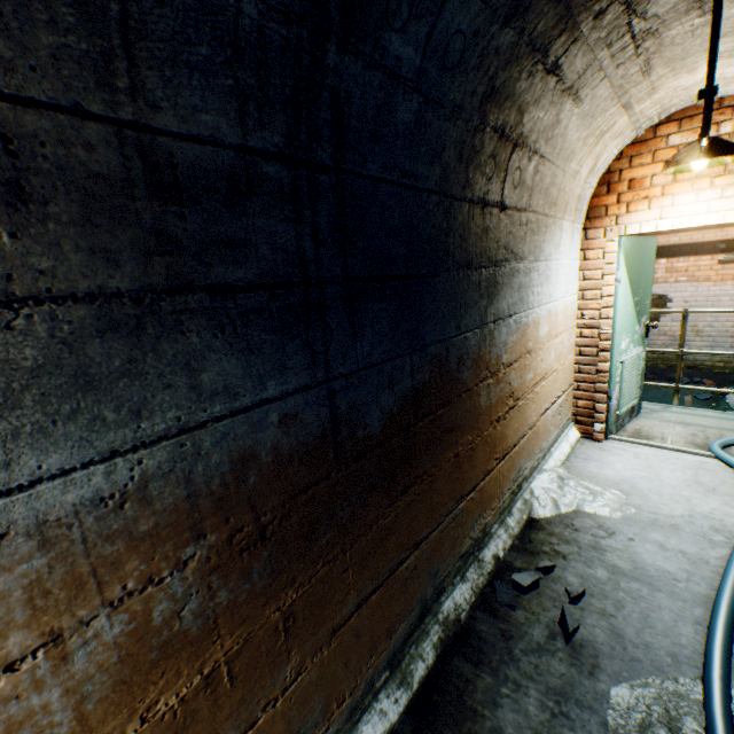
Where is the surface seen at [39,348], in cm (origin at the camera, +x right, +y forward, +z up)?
(-61, 68, 4)

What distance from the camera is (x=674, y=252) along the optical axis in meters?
6.77

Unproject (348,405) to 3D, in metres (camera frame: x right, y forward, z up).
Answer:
(-0.07, 1.33, -0.14)

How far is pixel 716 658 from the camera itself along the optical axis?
169cm

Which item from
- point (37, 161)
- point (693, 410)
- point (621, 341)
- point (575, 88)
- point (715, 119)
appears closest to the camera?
point (37, 161)

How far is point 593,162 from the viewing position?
3.09 m

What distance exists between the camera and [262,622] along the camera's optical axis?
3.71 feet

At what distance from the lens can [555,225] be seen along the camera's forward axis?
9.81 feet

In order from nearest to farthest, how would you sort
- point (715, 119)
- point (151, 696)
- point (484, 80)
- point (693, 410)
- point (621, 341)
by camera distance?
point (151, 696) → point (484, 80) → point (715, 119) → point (621, 341) → point (693, 410)

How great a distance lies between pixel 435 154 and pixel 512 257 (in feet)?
3.57

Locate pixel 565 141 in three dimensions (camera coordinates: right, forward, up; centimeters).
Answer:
(134, 248, 152)

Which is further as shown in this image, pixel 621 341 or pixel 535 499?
pixel 621 341

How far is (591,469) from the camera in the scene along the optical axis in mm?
3471

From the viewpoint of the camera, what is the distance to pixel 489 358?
2252mm

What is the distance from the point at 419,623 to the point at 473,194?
7.24 ft

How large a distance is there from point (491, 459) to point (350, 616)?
1.37 metres

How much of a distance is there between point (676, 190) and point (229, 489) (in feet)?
13.6

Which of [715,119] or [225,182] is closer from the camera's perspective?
[225,182]

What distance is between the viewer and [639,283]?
4.00 metres

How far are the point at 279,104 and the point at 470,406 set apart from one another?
169 cm

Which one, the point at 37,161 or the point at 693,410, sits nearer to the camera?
the point at 37,161

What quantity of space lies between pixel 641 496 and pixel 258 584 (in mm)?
3250

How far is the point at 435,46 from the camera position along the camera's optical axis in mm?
1281
